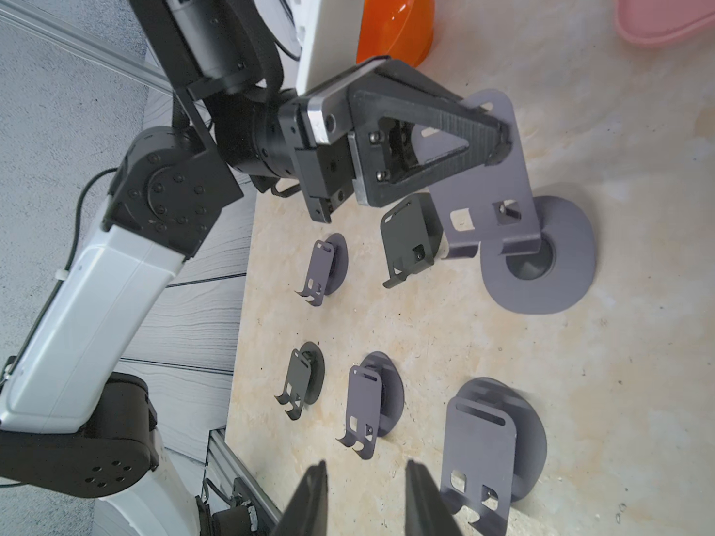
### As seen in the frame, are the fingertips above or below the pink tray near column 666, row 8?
below

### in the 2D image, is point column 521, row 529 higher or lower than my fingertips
lower

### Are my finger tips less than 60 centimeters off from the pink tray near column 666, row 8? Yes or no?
yes

